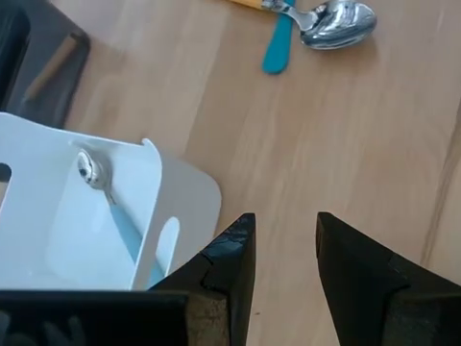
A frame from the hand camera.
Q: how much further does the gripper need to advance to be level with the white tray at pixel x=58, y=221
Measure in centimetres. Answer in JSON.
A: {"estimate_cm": 16.7}
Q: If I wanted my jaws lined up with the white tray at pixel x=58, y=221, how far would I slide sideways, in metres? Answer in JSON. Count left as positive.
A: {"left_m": 0.198}
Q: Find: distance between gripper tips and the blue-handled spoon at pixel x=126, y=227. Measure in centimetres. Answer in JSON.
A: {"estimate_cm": 19.3}
